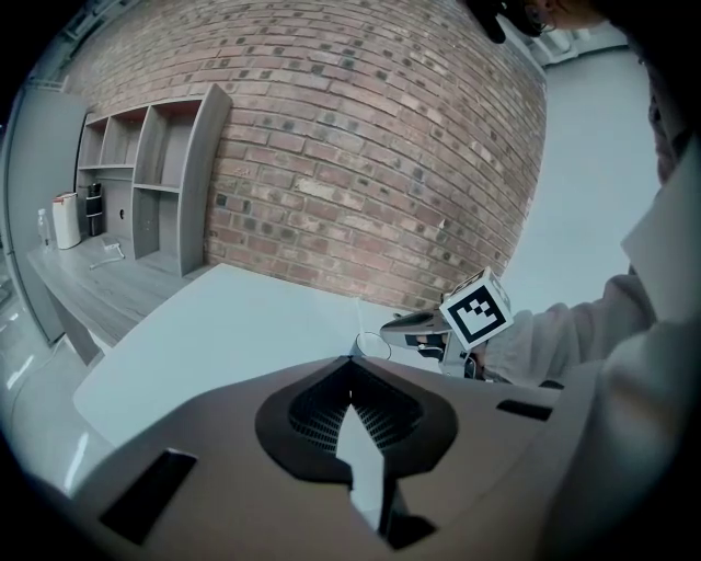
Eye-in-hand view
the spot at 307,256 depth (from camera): 57.1 cm
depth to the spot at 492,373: 16.0 cm
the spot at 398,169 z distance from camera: 47.4 cm
